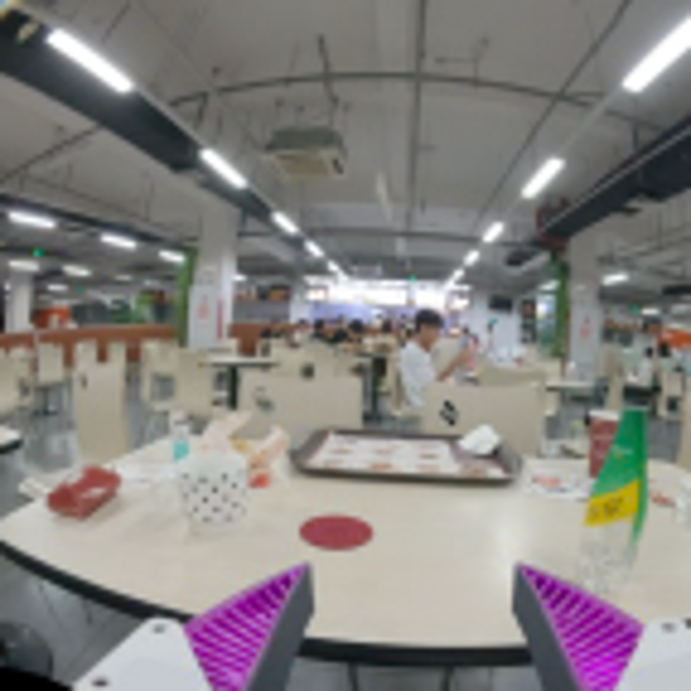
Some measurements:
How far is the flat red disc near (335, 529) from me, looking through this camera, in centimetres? 48.0 cm
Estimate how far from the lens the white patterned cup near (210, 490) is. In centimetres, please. 44.8 cm
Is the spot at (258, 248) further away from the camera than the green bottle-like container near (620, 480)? yes
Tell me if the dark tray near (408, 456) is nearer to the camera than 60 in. yes
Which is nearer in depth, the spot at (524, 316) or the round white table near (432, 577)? the round white table near (432, 577)
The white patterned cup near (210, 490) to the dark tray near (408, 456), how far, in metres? 0.430 m
